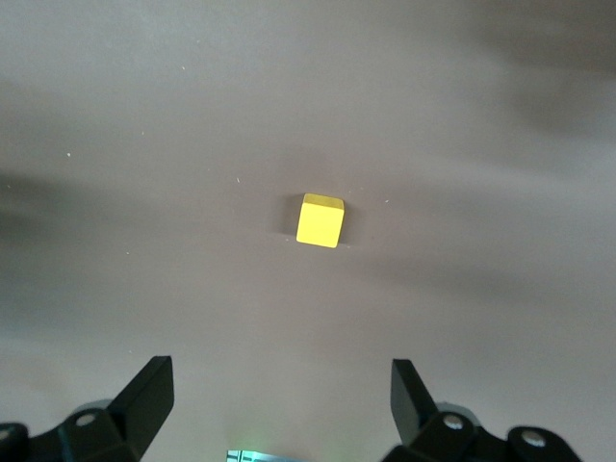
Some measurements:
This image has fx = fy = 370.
In the real scene, pixel (574, 165) and pixel (262, 384) are separated by 534 mm, point to point.
In camera coordinates, pixel (574, 165) has a depth of 450 mm.
In this image, the depth of pixel (552, 245) is roughly 488 mm.
